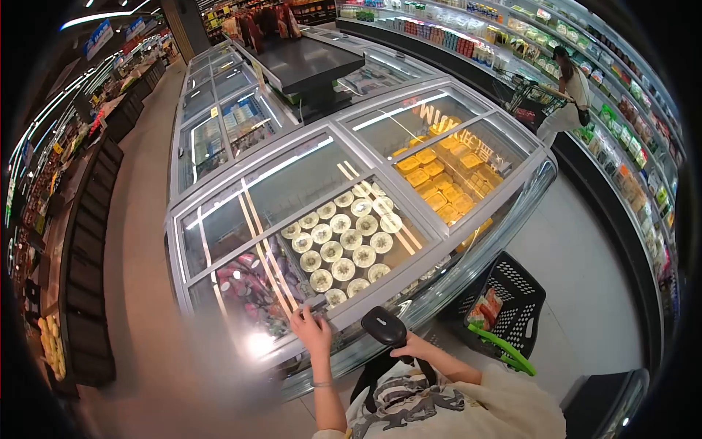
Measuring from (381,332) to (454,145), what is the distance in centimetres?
108.9

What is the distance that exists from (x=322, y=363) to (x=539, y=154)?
3.777ft

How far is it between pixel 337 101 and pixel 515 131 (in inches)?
36.07

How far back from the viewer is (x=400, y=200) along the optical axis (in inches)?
26.82

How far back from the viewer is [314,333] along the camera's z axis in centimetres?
45.4

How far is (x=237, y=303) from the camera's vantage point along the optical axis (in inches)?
33.80

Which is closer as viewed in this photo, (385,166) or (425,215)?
(425,215)

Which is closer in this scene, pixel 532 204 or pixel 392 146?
pixel 532 204

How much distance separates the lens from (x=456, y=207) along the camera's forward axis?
109.5cm

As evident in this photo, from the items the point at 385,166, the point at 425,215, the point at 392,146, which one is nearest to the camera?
the point at 425,215

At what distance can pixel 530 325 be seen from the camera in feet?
2.36

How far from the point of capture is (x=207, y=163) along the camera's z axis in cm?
129.6

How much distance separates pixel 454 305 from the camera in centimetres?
108.6

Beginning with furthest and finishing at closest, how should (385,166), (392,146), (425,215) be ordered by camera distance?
(392,146), (385,166), (425,215)

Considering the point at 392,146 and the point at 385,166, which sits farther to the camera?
the point at 392,146

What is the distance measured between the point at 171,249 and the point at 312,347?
2.130 feet

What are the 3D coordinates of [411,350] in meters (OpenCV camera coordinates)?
(0.127, 0.271, 0.398)

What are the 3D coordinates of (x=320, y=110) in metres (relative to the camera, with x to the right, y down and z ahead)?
(-0.125, -0.459, 0.860)

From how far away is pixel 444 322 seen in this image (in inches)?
44.93

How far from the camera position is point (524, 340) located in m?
0.68

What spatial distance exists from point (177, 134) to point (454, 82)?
1.76m

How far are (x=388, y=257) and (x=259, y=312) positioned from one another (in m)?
0.66

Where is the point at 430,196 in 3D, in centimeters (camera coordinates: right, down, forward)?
(42.4, -12.3, 113.8)
